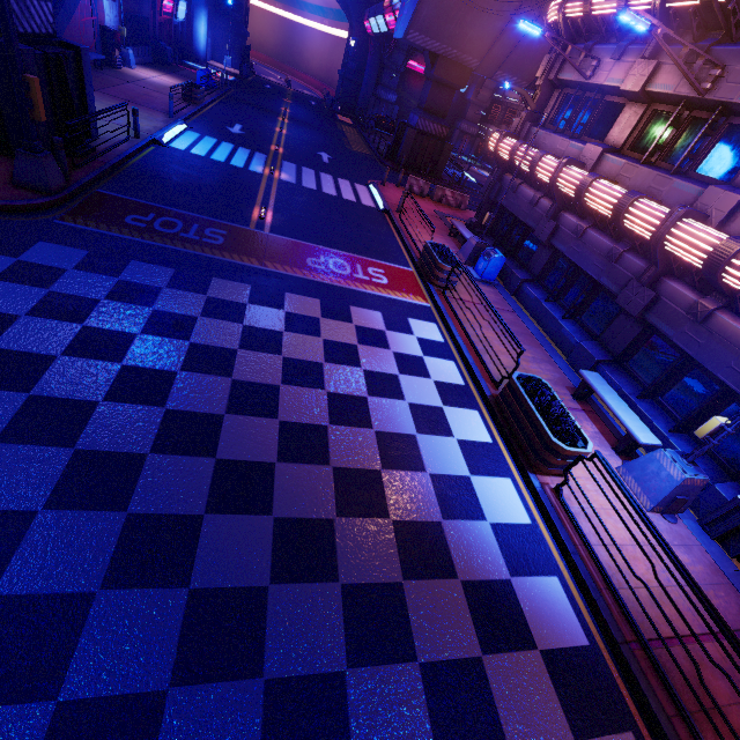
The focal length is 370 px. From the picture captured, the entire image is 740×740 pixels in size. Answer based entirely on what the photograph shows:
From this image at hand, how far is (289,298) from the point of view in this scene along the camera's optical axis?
9844mm

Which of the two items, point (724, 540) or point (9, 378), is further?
point (724, 540)

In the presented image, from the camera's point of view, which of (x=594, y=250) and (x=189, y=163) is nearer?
(x=594, y=250)

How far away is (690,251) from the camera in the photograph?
8.26m

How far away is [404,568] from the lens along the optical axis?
532 centimetres

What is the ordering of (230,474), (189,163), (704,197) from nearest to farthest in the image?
(230,474) → (704,197) → (189,163)

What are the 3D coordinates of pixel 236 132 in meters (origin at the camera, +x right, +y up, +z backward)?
(-7.97, 14.19, -22.09)

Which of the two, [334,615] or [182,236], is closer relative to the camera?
[334,615]

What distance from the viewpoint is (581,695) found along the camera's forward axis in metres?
4.79

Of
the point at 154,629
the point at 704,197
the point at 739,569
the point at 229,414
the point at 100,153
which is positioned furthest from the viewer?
the point at 100,153

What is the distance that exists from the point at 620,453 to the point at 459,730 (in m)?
7.18

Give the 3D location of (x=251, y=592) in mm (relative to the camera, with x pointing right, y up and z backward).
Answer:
(-1440, -2705, -4496)

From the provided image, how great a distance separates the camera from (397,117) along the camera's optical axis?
5366 centimetres

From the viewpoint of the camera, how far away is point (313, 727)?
3.77m

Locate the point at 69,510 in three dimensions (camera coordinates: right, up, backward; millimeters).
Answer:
(-3684, -1725, -4543)

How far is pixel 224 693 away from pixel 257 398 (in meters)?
4.20

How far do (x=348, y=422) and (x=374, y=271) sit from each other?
740cm

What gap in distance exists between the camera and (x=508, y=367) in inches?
409

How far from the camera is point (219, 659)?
12.9 feet

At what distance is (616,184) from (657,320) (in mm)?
4701

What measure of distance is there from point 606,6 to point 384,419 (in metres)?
15.0

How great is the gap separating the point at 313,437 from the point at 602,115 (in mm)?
15183

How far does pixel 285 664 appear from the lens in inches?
161
